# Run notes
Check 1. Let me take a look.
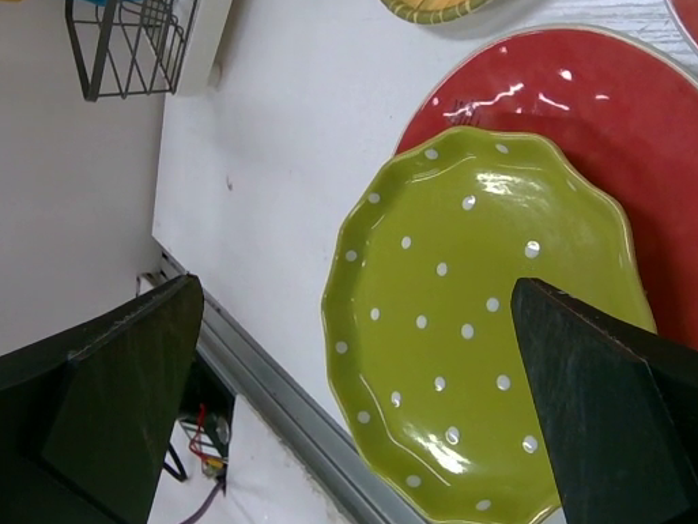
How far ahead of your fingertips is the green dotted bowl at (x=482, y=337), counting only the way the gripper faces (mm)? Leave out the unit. 46
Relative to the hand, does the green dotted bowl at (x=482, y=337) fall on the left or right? right
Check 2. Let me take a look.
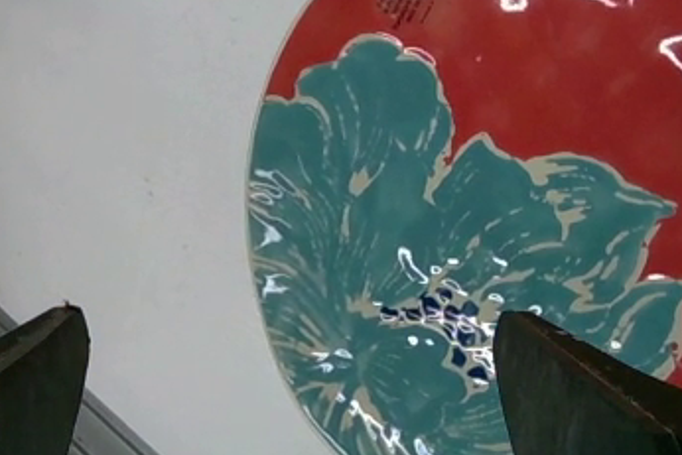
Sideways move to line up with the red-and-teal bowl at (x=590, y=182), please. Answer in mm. right: 91
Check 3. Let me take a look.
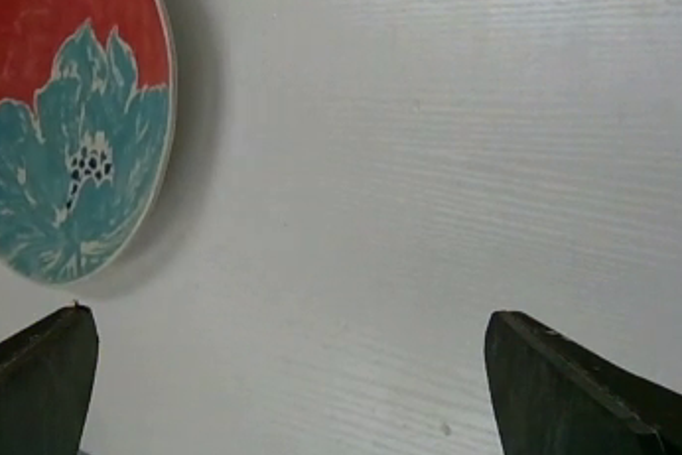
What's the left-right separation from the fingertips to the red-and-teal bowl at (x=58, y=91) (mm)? left: 132
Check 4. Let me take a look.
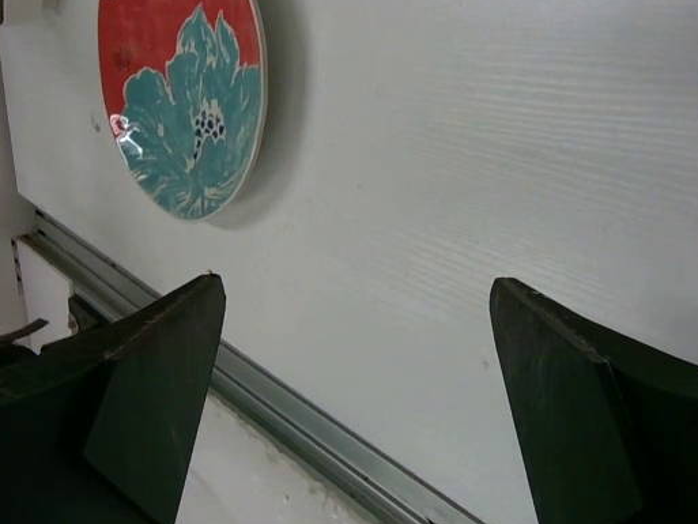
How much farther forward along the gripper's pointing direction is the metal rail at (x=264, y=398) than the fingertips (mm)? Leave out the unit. 78
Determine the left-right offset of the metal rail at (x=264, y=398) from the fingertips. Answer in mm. left: 69
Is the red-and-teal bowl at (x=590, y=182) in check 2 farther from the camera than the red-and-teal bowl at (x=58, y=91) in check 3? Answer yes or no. No.
